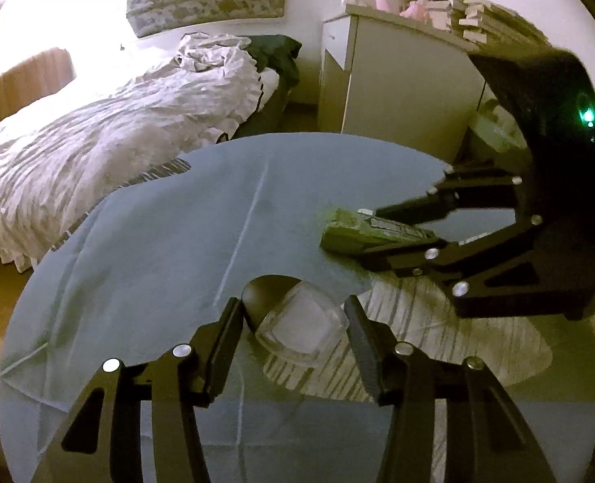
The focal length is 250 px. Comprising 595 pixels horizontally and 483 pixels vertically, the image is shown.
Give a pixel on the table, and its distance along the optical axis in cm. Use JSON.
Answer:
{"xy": [178, 234], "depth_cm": 15.8}

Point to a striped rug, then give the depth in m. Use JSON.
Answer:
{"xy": [441, 336], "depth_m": 0.127}

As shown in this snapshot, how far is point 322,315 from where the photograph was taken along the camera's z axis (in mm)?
120

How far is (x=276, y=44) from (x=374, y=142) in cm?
131.1

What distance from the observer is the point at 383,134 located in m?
0.61

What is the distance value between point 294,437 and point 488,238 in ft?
0.43

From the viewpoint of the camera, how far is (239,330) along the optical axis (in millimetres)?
107

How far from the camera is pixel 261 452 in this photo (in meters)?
0.08

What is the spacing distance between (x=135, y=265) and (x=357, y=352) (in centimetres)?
14.1

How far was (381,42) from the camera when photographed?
42.0cm

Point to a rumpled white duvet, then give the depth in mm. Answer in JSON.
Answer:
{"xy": [109, 133], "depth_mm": 360}

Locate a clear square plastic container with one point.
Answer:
(301, 328)

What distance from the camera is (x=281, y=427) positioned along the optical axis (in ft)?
0.30

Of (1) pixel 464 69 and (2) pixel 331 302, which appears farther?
(1) pixel 464 69

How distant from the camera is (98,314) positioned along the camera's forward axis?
111 mm

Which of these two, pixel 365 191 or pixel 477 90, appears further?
pixel 477 90

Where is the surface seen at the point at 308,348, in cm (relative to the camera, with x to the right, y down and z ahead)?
(0.5, 5.0, 11.0)

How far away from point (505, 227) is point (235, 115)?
66.5 centimetres

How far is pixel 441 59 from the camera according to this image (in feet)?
1.36

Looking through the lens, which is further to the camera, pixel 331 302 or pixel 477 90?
pixel 477 90

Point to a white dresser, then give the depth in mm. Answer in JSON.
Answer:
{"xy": [397, 80], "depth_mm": 490}

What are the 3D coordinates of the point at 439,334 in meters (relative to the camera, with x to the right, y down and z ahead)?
(0.088, 0.057, 0.128)
